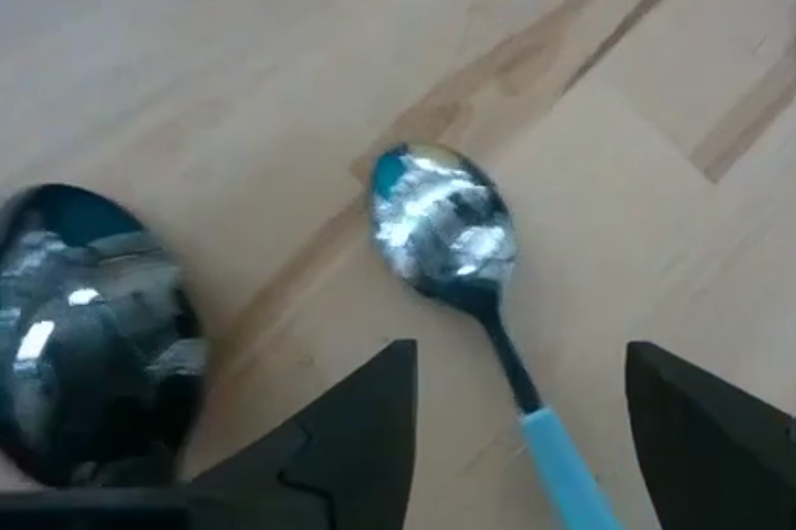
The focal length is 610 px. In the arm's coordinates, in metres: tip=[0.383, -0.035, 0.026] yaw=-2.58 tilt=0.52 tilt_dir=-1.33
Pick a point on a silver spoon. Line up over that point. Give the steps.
Silver spoon: at (448, 243)
Spot straight below the gripper: (494, 361)
Gap right in the image: about -0.010 m
Gap up in the image: about 0.027 m
Image right, in the arm's axes = (cos(yaw), sin(yaw)) = (cos(-2.58), sin(-2.58)) = (-0.846, -0.533)
Image up, in the arm's axes = (-sin(yaw), cos(yaw)) = (0.533, -0.846)
Move = gap right * image right + gap up * image up = -0.010 * (-0.846, -0.533) + 0.027 * (0.533, -0.846) = (0.023, -0.018) m
Target = tip + move = (0.383, -0.035) + (0.023, -0.018) = (0.406, -0.053) m
Distance to move = sqrt(0.023^2 + (-0.018)^2) = 0.029 m
Lined up already (within 0.02 m)? 0.029 >= 0.02, so no
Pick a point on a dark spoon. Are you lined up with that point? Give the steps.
Dark spoon: at (83, 329)
Spot straight below the gripper: (494, 361)
Gap right in the image: about -0.082 m
Gap up in the image: about 0.007 m
Image right, in the arm's axes = (cos(yaw), sin(yaw)) = (cos(-2.58), sin(-2.58)) = (-0.846, -0.533)
Image up, in the arm's axes = (-sin(yaw), cos(yaw)) = (0.533, -0.846)
Move = gap right * image right + gap up * image up = -0.082 * (-0.846, -0.533) + 0.007 * (0.533, -0.846) = (0.073, 0.038) m
Target = tip + move = (0.383, -0.035) + (0.073, 0.038) = (0.456, 0.003) m
Distance to move = sqrt(0.073^2 + 0.038^2) = 0.082 m
Lined up (within 0.02 m)? 0.082 >= 0.02, so no
